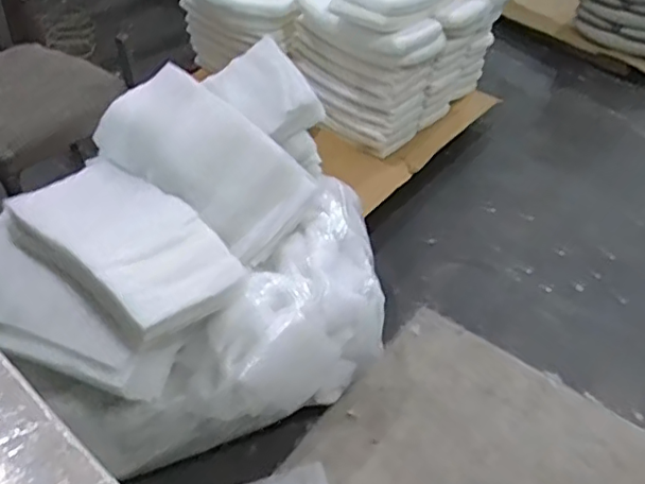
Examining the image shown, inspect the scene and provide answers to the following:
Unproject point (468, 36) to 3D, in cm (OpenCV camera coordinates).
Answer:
(48.4, -68.1, 210.1)

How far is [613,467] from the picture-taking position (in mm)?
1480

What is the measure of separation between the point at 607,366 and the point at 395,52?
1.067 meters

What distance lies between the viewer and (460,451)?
150.5cm

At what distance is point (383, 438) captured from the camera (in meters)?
1.500

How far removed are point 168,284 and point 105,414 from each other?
0.291m

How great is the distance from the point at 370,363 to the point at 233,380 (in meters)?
0.430

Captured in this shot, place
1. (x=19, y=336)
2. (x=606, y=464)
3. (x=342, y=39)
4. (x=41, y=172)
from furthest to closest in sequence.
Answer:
1. (x=41, y=172)
2. (x=342, y=39)
3. (x=606, y=464)
4. (x=19, y=336)

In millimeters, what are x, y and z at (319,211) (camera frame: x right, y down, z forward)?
(-6, -73, 1533)

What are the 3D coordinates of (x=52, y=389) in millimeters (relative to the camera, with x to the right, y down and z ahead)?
(-522, 284, 1224)

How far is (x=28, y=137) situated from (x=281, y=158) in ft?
2.094

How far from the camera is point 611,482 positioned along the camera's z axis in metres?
1.457

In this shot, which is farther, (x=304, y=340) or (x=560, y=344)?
(x=560, y=344)

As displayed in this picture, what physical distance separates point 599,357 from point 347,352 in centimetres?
75.8

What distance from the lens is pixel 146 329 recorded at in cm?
112.1

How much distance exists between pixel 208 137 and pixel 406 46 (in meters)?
0.726

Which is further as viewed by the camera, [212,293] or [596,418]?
[596,418]

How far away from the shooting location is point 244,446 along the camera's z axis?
4.986 feet

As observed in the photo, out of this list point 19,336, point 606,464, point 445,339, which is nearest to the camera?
point 19,336

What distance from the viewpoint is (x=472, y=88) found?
2.277 m

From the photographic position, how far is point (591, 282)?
188.8 cm

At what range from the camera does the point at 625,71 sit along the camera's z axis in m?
2.569
